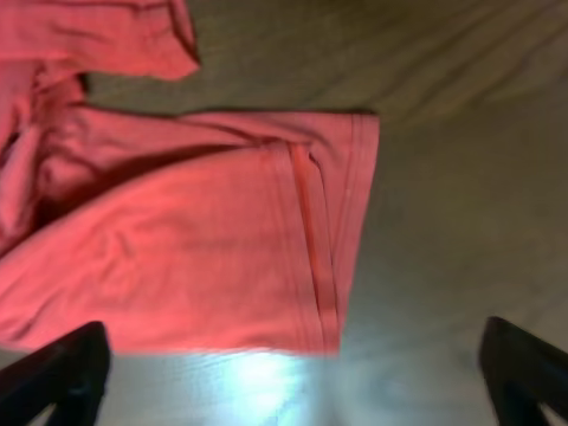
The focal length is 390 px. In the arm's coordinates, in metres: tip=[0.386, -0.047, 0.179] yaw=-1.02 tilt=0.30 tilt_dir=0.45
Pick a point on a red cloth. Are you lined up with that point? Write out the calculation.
Red cloth: at (167, 226)
Where the gripper would land: (284, 226)
Offset right in the image ≈ -0.083 m
Offset up in the image ≈ 0.001 m
Image right, in the arm's axes = (cos(yaw), sin(yaw)) = (cos(-1.02), sin(-1.02)) = (0.523, -0.852)
Image up, in the arm's axes = (-sin(yaw), cos(yaw)) = (0.852, 0.523)
Move = offset right × image right + offset up × image up = -0.083 × (0.523, -0.852) + 0.001 × (0.852, 0.523) = (-0.043, 0.071) m
Goal = tip + move = (0.386, -0.047) + (-0.043, 0.071) = (0.343, 0.024) m
Distance to move = √((-0.043)² + 0.071²) = 0.083 m
Lined up (within 0.02 m)? 0.083 ≥ 0.02, so no
